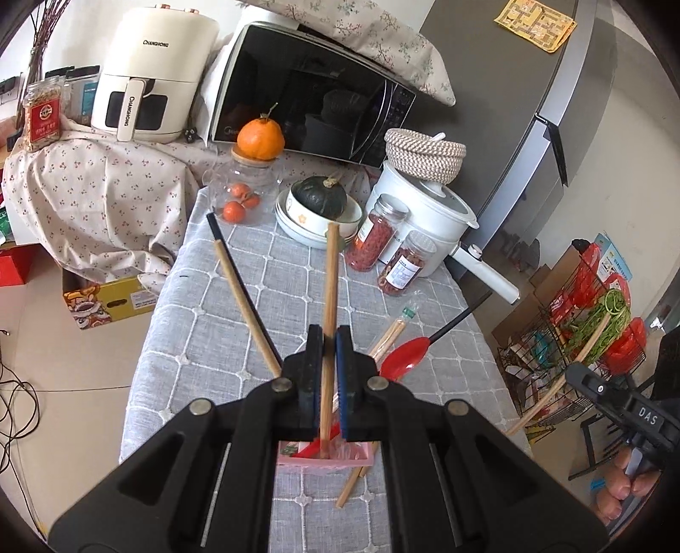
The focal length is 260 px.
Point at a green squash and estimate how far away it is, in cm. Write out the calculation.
Position in the image: (321, 202)
Opposite edges: (296, 181), (346, 206)
Apparent size = √((346 - 296)² + (206 - 181)²) = 56 px
Real size ≈ 10.5 cm
Depth = focal length × real size / apparent size = 260 × 10.5 / 56 = 48.8 cm
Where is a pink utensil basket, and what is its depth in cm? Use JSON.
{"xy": [327, 464], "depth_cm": 14.2}
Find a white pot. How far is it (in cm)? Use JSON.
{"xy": [425, 209], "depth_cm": 43.4}
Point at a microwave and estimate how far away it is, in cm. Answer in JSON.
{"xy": [315, 98], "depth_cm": 45.1}
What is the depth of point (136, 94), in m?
0.268
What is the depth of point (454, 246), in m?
0.512
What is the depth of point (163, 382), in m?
0.215
